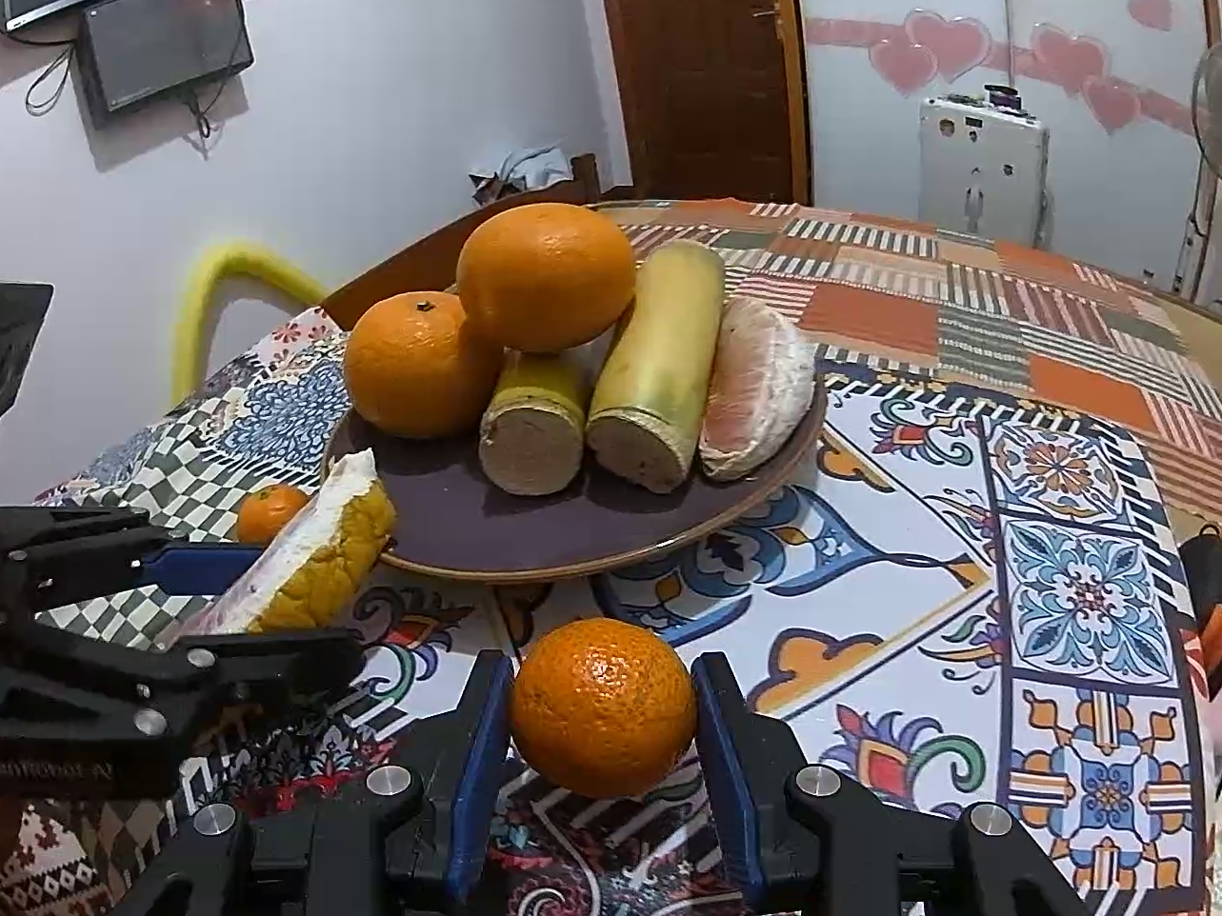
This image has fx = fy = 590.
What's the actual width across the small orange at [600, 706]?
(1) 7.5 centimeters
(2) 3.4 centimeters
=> (2) 3.4 centimeters
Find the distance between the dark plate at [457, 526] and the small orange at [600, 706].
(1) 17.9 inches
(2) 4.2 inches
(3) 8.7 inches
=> (2) 4.2 inches
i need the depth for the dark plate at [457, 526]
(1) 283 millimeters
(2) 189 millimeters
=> (2) 189 millimeters
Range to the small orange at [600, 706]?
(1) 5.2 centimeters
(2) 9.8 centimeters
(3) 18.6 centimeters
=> (2) 9.8 centimeters
